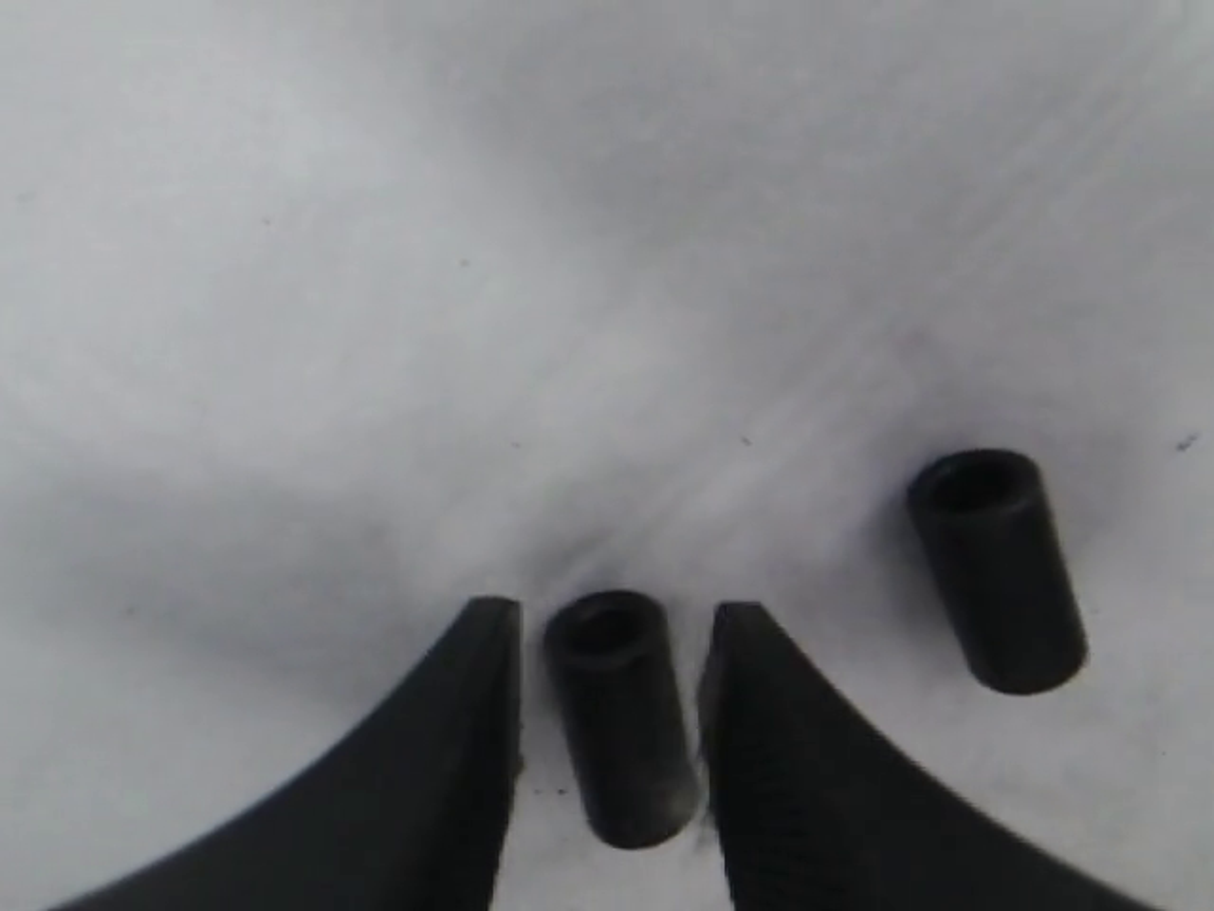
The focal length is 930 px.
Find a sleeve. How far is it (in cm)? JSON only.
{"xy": [621, 729], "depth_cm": 13.4}
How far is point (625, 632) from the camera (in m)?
0.132
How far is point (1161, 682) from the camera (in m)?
0.166
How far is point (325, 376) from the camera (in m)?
0.125
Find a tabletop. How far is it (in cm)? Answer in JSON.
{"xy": [380, 283], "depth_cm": 12.2}
